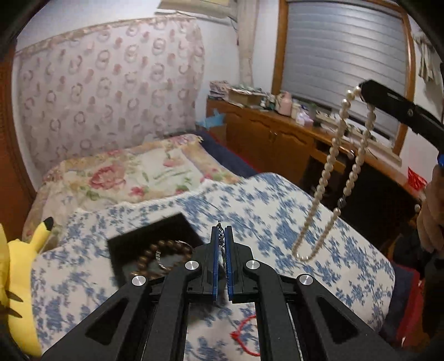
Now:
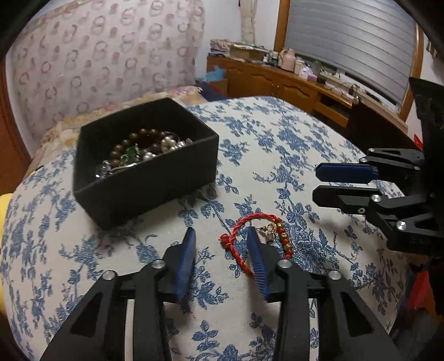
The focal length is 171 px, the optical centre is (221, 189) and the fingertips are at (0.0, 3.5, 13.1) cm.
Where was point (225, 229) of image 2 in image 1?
[233, 327]
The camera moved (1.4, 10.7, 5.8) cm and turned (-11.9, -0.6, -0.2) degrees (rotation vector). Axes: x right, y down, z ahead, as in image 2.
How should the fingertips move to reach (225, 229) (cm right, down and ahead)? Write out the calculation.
In image 1: (233, 327)
Lens distortion: too large to triangulate
Depth by eye ≈ 14.6 cm
Right of the camera = (x - centre x) × depth / focal length = (225 - 221) × 14.6 / 171 = 0.3 cm
Down from the camera = (y - centre y) × depth / focal length = (229 - 189) × 14.6 / 171 = 3.4 cm
Offset = (right, down, depth) - fingertips = (0.3, 3.4, 14.6) - (0.0, 3.5, 13.1) = (0.3, -0.1, 1.5) cm
Would the fingertips close on that exact spot? maybe
